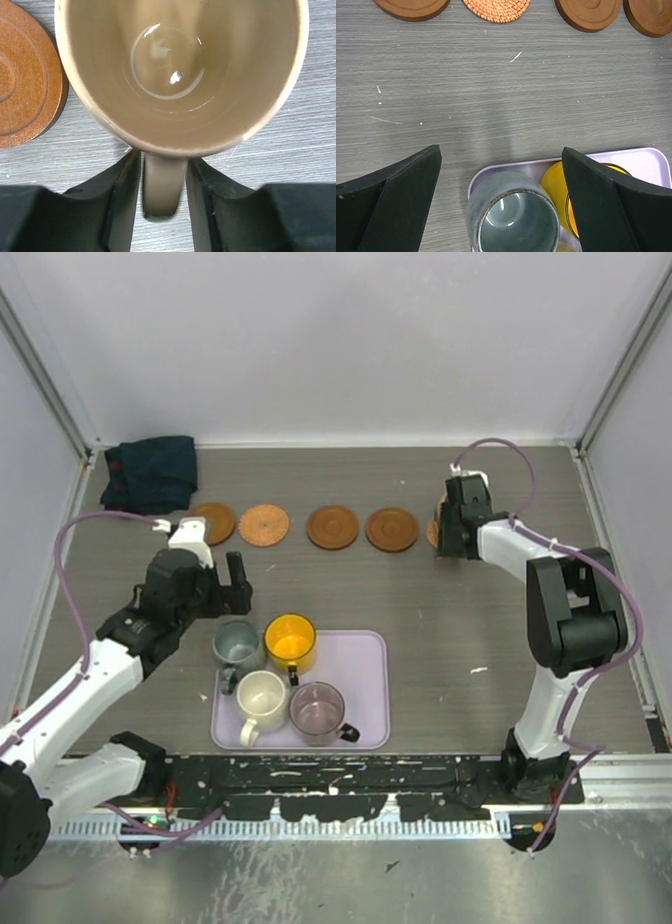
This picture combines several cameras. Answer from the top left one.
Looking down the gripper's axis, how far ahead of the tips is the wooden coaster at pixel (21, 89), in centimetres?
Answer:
3.8 cm
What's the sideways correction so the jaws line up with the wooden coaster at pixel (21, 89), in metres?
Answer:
0.105 m to the left
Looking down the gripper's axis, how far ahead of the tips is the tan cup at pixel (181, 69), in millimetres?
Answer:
42 mm
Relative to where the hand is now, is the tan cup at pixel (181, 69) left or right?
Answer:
right
